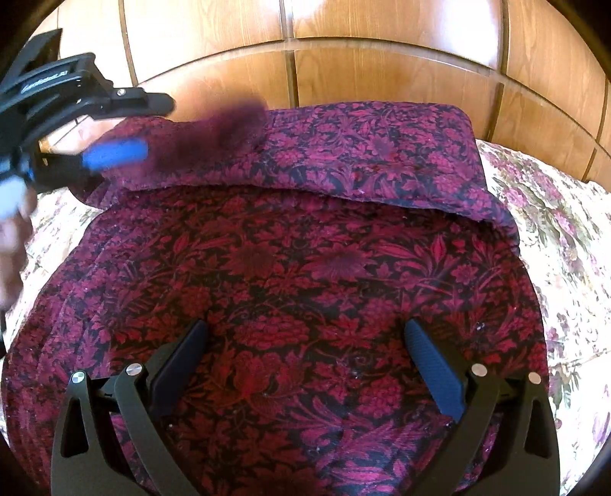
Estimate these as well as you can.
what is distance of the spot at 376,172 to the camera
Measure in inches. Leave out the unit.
5

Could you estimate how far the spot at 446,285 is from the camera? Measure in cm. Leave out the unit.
11

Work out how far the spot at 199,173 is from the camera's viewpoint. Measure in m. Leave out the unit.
0.17

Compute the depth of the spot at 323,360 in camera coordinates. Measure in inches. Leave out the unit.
4

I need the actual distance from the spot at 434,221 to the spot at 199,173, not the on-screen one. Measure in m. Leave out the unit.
0.18

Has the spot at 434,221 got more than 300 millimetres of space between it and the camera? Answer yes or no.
no

